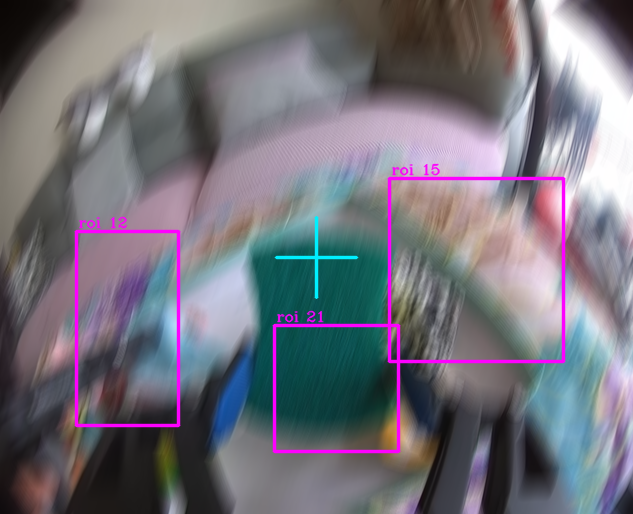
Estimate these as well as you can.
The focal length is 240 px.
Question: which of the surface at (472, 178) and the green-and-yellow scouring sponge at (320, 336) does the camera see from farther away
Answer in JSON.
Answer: {"result": "surface at (472, 178)"}

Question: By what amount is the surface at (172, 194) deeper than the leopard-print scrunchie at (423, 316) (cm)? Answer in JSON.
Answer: {"result_cm": 42.7}

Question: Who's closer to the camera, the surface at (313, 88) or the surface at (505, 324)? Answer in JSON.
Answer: {"result": "surface at (505, 324)"}

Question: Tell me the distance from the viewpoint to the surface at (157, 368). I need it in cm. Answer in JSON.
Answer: {"result_cm": 13.8}

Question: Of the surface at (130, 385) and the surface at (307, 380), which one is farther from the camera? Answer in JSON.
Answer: {"result": "surface at (130, 385)"}

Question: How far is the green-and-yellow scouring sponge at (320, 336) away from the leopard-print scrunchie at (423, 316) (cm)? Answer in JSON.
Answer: {"result_cm": 5.6}

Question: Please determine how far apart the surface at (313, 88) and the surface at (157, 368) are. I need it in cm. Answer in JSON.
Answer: {"result_cm": 77.0}

